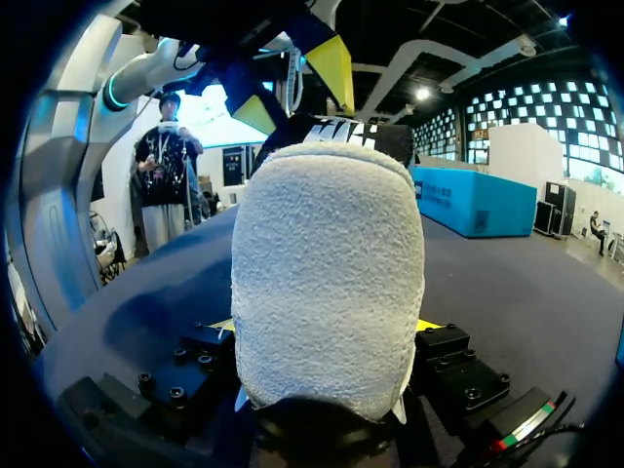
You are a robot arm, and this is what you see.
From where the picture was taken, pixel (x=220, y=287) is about 20.9 cm away.
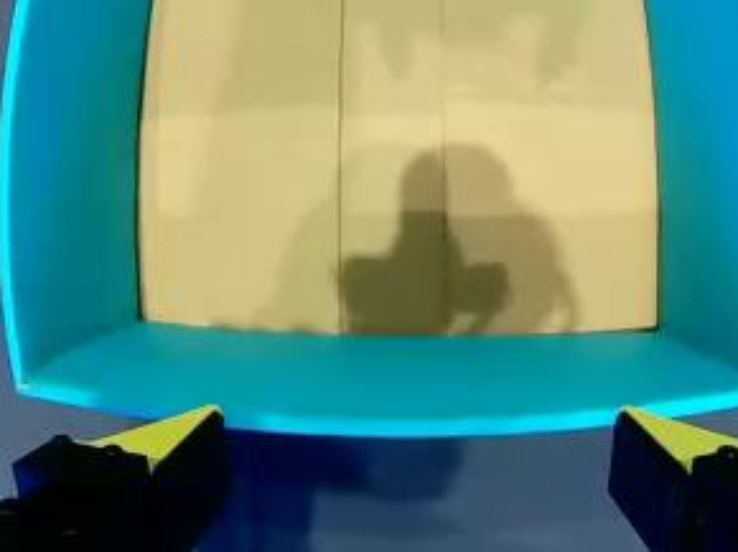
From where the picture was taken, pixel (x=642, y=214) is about 31.9 cm away.
